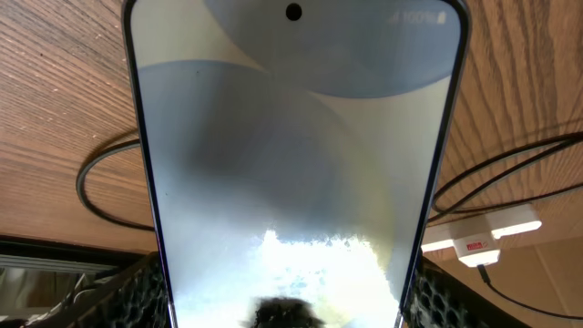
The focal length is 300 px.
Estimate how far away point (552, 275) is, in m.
0.646
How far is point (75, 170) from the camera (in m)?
0.205
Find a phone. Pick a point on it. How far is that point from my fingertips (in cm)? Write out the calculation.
Where the fingertips would meet: at (289, 269), depth ~ 9.5 cm
Phone: at (294, 90), depth ~ 6.2 cm
Forward = object depth - fingertip depth = 6.2 - 9.5 = -3.3 cm
Right of the fingertips ~ 0.1 cm
Down from the fingertips ~ -4.9 cm
Distance = sqrt(forward**2 + right**2 + down**2) = sqrt((-3.3)**2 + 0.1**2 + (-4.9)**2) = 5.9 cm
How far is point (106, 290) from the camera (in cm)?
6.7
